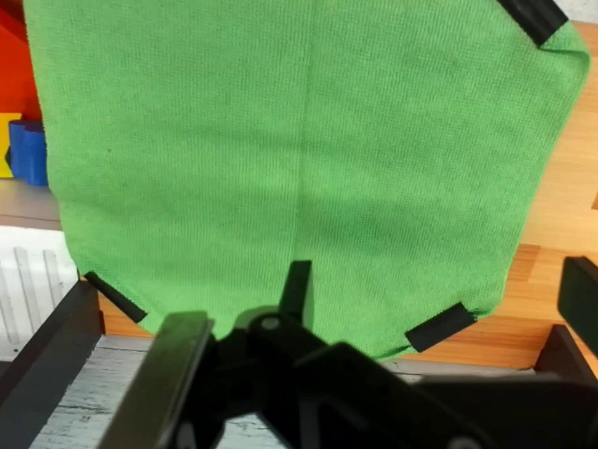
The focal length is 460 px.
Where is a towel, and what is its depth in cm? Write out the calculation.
Location: (275, 155)
Opposite edges: (48, 180), (540, 180)
Size in the image = 540 - 48 = 492 px
Physical size ≈ 30.8 cm
Depth = focal length · physical size / size in the image = 460 · 30.8 / 492 = 28.8 cm
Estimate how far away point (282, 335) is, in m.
0.109
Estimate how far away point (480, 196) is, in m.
0.292
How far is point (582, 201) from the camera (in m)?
0.294
